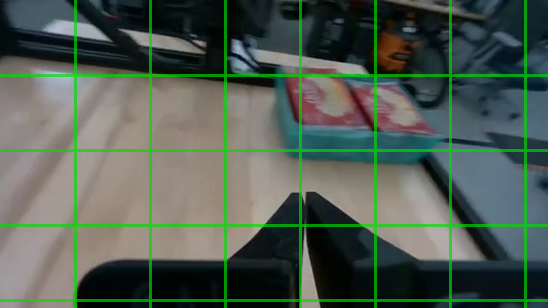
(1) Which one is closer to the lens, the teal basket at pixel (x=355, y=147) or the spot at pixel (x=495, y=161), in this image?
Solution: The teal basket at pixel (x=355, y=147).
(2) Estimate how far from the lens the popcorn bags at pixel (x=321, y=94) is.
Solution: 17.6 inches.
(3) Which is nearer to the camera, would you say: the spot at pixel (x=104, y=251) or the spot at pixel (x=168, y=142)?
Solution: The spot at pixel (x=104, y=251).
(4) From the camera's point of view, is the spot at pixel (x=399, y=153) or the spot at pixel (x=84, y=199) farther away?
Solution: The spot at pixel (x=399, y=153).
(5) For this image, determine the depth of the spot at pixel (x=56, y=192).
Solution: 12.0 inches.
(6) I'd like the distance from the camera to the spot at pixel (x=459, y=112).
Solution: 104.0 inches.
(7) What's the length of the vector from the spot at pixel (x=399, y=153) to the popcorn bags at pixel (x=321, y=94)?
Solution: 6.1 inches.
